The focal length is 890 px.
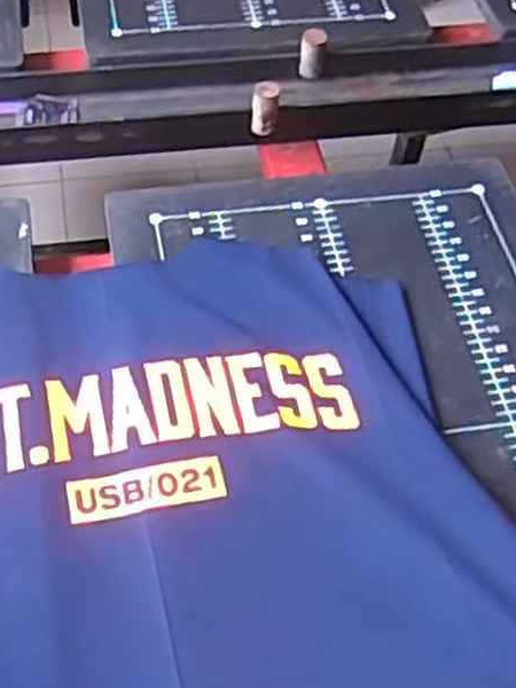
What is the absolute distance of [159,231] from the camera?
2.749ft

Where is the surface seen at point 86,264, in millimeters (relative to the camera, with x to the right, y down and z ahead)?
(-171, -79, 874)

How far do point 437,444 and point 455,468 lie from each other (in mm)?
24

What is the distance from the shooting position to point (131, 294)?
30.73 inches

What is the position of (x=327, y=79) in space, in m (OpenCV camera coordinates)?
(0.076, -0.291, 0.969)

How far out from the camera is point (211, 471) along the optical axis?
698 mm

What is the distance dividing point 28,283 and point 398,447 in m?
0.349

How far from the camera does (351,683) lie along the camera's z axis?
62.1cm

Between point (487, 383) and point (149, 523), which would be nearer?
point (149, 523)

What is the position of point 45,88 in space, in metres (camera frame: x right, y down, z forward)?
(-0.228, -0.274, 0.927)

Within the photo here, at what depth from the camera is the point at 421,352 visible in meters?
0.781

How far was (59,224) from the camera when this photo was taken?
6.885ft

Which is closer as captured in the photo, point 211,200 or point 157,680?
point 157,680

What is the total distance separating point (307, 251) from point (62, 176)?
4.638 feet

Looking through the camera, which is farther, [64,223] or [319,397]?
[64,223]

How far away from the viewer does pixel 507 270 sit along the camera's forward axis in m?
0.850

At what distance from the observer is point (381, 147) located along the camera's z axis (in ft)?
6.590

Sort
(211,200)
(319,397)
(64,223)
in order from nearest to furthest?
(319,397)
(211,200)
(64,223)

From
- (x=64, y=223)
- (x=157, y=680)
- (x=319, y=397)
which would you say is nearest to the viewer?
(x=157, y=680)

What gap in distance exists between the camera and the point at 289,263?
2.676ft

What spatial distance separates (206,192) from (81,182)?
1.338 meters

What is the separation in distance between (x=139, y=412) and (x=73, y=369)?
0.068 m

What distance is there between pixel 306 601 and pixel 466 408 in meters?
0.215
